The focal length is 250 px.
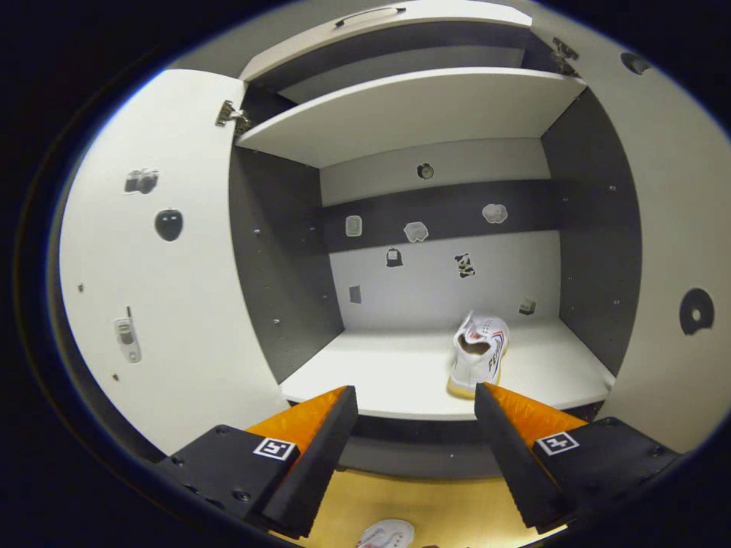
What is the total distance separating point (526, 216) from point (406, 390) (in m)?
0.410

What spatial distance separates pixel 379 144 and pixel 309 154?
0.451ft

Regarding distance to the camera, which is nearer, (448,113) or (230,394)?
(230,394)

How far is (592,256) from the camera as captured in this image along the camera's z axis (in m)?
0.230

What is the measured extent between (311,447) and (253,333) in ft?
0.876

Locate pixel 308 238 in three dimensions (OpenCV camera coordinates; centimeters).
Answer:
(-11.7, -8.1, 48.2)

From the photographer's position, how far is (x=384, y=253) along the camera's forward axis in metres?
0.507

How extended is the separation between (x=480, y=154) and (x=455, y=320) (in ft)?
1.306

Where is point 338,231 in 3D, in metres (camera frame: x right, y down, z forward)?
(-0.062, -0.106, 0.534)

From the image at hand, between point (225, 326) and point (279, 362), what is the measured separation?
12.9cm

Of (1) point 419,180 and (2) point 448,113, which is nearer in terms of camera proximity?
(2) point 448,113

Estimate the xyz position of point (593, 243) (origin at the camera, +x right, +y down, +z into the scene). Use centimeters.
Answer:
(31.0, -5.4, 22.2)

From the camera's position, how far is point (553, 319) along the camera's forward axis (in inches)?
14.98

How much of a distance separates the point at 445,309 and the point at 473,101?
0.443 metres

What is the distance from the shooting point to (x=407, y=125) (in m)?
0.324

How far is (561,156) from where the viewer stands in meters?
0.255

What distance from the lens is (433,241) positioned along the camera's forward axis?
0.464 meters

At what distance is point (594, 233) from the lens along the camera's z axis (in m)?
0.216

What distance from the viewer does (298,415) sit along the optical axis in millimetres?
102

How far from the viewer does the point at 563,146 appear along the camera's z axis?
9.34 inches

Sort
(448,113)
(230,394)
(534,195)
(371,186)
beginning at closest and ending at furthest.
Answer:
(230,394), (448,113), (534,195), (371,186)

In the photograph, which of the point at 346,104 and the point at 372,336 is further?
the point at 372,336

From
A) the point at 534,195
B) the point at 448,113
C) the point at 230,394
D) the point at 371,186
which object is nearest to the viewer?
the point at 230,394
